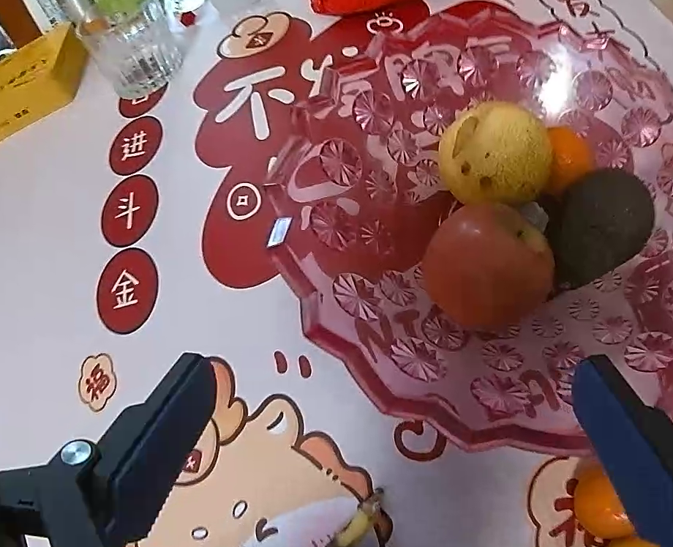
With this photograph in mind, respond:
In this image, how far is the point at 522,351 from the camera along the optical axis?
0.220 meters

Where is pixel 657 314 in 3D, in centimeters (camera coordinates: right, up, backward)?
(17.3, -2.6, -20.0)

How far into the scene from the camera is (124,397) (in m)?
0.268

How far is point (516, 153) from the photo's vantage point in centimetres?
21.6

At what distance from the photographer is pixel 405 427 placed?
0.779 feet

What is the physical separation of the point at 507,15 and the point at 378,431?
0.282 m

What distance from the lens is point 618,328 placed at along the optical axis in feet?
0.693

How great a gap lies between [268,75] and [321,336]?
26.5cm

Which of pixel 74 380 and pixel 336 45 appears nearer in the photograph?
pixel 74 380

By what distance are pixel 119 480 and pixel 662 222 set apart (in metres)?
0.294

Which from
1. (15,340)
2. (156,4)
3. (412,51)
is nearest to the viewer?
(412,51)

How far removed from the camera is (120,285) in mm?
301

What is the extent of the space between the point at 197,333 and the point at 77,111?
29.4cm

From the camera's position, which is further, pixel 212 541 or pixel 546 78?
pixel 546 78

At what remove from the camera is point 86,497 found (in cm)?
6.3

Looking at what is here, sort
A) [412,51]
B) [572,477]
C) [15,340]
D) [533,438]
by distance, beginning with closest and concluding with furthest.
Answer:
1. [533,438]
2. [572,477]
3. [412,51]
4. [15,340]

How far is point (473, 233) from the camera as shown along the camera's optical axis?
20.8 cm

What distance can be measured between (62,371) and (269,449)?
16.9 cm

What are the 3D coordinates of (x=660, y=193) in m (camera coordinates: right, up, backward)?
(0.206, 0.048, -0.229)

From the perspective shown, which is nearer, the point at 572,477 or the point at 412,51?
the point at 572,477

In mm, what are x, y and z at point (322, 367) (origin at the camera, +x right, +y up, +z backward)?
(-9, -55, -258)

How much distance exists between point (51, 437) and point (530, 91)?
0.424 m

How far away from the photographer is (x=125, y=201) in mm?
330
